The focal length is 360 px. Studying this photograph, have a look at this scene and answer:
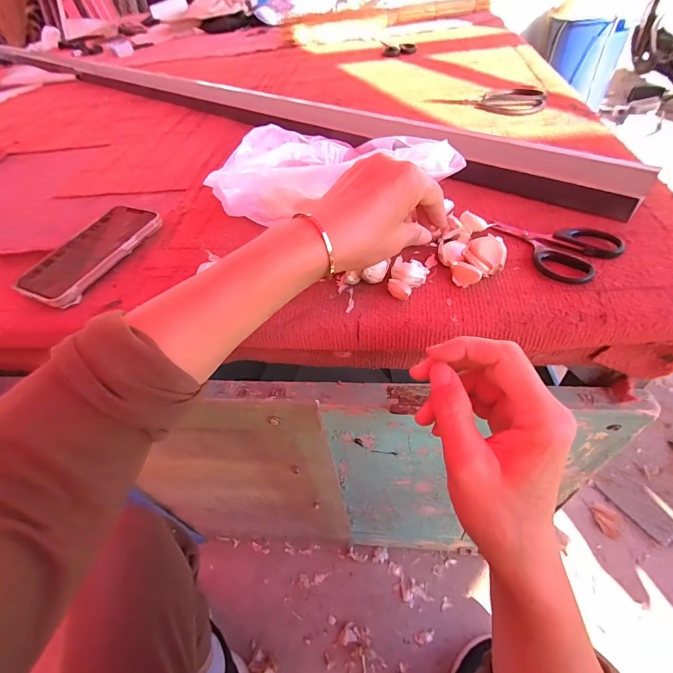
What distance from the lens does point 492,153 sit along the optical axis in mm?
413

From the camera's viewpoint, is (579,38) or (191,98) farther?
(579,38)

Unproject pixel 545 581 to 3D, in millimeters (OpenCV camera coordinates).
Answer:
(119, 140, 207)

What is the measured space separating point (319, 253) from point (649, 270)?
26.8 centimetres

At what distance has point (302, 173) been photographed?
0.362 metres

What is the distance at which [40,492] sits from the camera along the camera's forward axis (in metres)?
0.189

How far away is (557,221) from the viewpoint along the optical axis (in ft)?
1.153

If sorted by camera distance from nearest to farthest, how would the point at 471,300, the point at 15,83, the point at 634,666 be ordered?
the point at 471,300 < the point at 634,666 < the point at 15,83

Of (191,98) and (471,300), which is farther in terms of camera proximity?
(191,98)

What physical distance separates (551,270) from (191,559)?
581mm

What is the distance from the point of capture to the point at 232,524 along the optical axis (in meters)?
0.807

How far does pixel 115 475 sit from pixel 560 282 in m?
0.357

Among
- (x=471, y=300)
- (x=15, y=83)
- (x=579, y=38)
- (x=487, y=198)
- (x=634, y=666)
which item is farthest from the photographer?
(x=579, y=38)

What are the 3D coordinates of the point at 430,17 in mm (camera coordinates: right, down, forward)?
(248, -837, 956)

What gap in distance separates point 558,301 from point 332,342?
0.602ft

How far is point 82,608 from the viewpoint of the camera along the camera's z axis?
1.319ft

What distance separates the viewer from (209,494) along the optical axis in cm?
62.1

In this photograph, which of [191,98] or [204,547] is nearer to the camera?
[191,98]

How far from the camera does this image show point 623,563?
775 millimetres

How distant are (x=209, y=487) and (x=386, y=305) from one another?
1.553ft

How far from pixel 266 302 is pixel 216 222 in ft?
0.778

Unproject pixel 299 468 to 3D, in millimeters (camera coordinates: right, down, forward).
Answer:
(-51, 181, 499)

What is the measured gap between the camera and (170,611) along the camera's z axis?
447 mm
